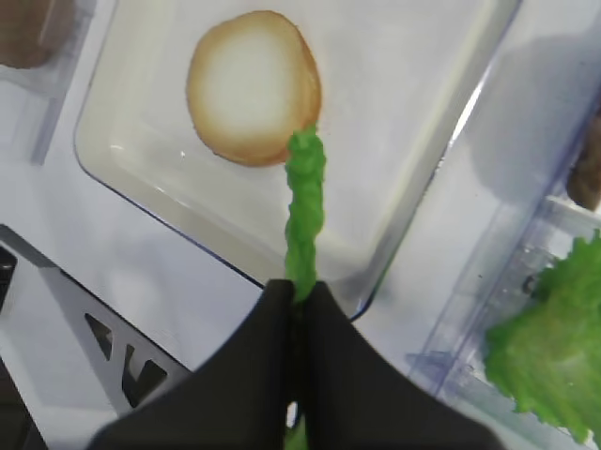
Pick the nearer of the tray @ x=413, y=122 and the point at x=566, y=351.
point at x=566, y=351

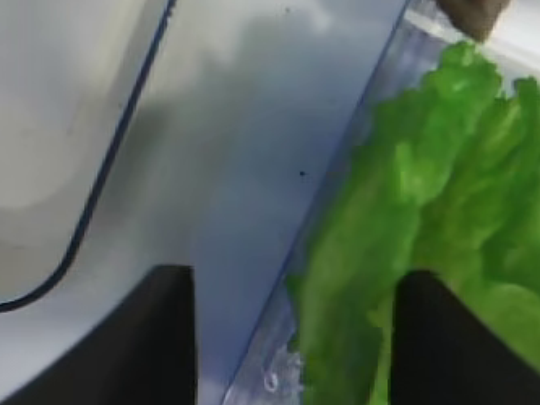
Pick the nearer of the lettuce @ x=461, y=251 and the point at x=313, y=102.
lettuce @ x=461, y=251

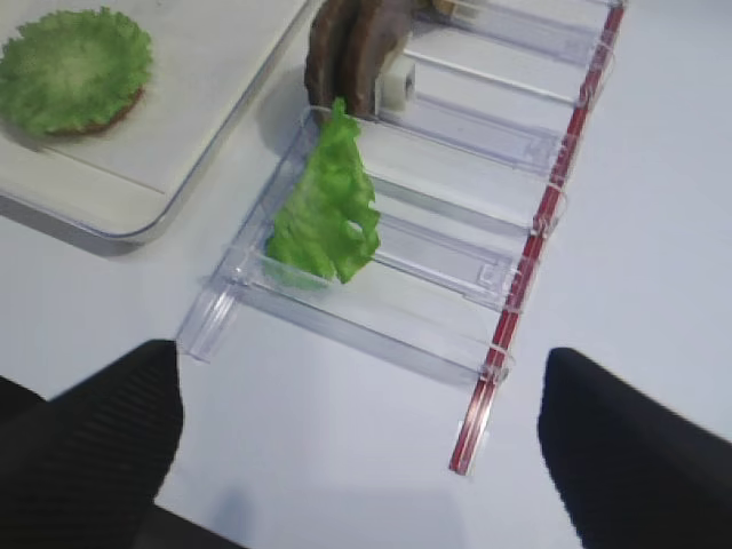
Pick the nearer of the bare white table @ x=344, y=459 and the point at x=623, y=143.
bare white table @ x=344, y=459

